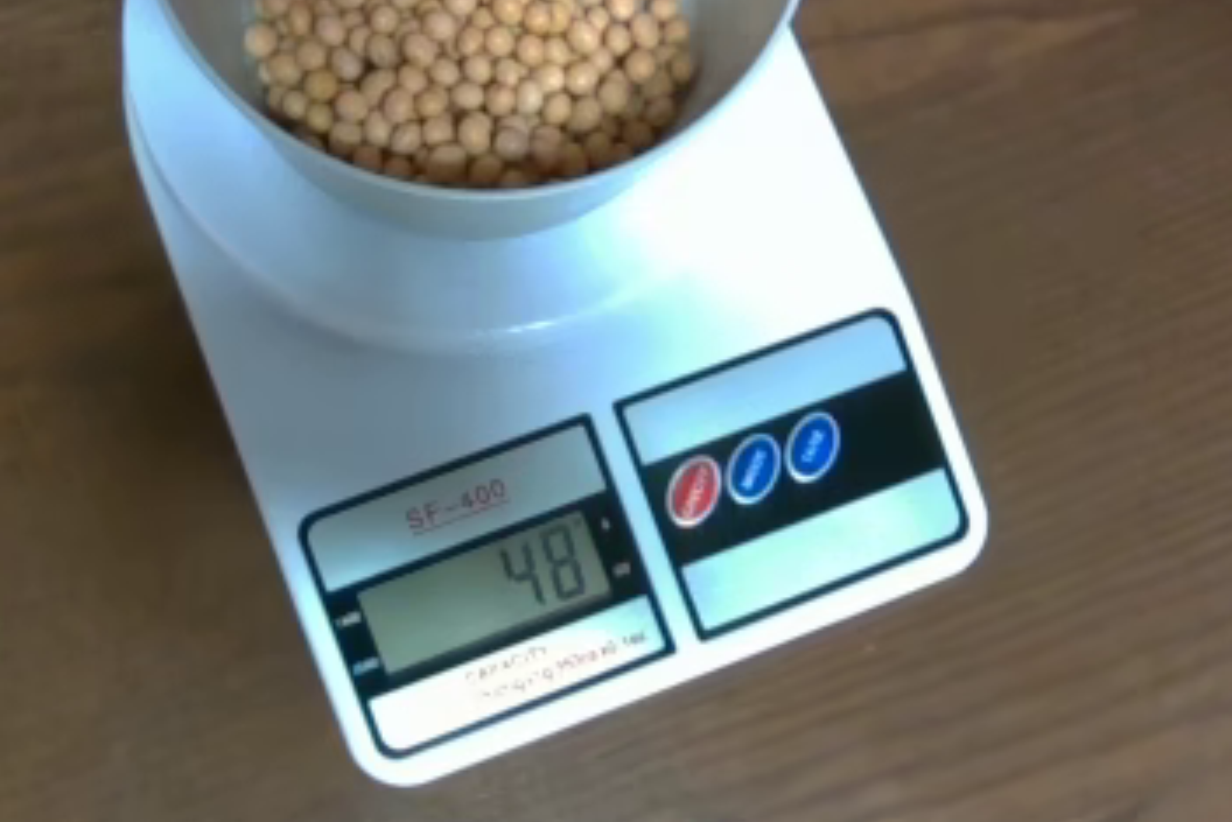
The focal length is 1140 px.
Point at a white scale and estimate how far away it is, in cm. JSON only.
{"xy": [600, 445], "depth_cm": 25.3}
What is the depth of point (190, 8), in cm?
20.5
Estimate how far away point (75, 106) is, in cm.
27.3
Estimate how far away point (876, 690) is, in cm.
26.9
